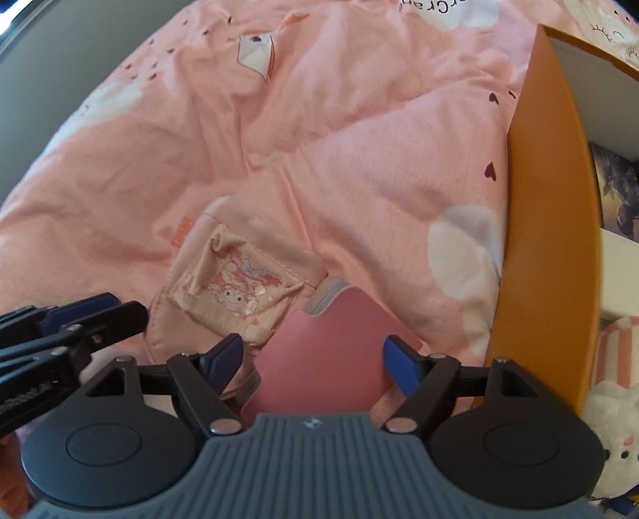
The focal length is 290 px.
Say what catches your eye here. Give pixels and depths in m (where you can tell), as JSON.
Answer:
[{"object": "flat pink card-like case", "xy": [328, 347], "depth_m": 0.131}, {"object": "pink cloth pouch", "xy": [236, 288], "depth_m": 0.166}, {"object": "white plush bunny", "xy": [615, 419]}, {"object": "open orange box", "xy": [551, 200]}]

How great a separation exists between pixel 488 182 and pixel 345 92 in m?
0.15

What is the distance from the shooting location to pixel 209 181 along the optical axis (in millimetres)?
244

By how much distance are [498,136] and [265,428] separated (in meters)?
0.24

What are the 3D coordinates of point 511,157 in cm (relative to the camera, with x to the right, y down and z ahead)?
(15.2, -8.6, 17.4)

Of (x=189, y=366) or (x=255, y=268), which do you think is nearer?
(x=189, y=366)

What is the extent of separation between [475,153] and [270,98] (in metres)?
0.20

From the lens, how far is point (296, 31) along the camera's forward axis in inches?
10.63

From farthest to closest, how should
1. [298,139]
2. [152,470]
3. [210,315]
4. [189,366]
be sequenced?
[298,139], [210,315], [189,366], [152,470]

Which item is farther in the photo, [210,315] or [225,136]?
[225,136]

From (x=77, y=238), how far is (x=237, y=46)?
26.6 cm

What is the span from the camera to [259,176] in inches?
9.52

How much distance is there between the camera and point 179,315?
164mm

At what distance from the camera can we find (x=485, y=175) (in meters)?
0.17

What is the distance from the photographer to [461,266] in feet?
0.57

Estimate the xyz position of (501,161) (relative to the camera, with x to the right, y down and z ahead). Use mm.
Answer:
(141, -81, 175)

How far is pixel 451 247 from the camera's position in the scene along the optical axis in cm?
17.8

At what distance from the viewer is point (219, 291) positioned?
0.17m
